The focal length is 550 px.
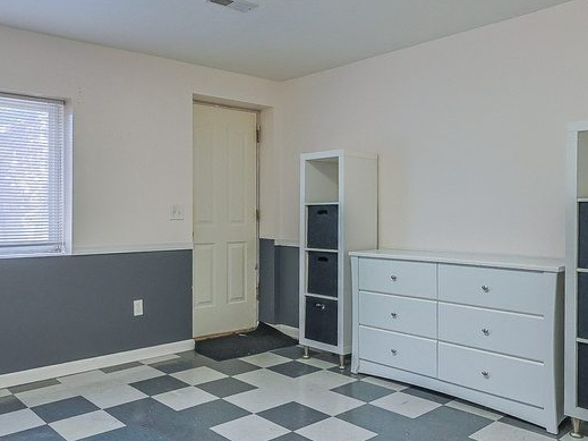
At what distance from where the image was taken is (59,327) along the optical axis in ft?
12.4

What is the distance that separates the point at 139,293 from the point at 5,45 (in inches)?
79.4

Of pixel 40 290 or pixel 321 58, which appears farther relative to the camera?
pixel 321 58

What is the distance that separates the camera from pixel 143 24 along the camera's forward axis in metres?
3.56

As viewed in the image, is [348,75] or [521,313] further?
[348,75]

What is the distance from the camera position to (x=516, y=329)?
3.16 m

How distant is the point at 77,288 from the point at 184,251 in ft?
3.18

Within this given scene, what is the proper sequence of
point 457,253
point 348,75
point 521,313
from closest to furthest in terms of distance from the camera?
point 521,313 → point 457,253 → point 348,75

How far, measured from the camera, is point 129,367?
3.99m

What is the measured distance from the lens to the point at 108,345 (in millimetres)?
4038

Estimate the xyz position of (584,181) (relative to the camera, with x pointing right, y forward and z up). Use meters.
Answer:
(1.50, 3.02, 0.20)

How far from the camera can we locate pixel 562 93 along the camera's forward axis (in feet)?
11.3

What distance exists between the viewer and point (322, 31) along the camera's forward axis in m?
3.79

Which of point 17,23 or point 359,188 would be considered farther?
point 359,188

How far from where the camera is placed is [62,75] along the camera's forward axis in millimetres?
3817

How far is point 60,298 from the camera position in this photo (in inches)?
149

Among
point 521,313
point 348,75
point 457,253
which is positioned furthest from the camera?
point 348,75

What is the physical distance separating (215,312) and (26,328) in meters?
1.79

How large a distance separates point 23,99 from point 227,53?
61.5 inches

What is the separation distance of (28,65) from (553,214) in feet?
11.6

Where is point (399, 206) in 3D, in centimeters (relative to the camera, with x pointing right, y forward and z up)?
(80, 433, 10)

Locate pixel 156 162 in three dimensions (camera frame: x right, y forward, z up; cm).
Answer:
(-112, 436, 47)

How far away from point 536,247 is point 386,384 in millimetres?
1303
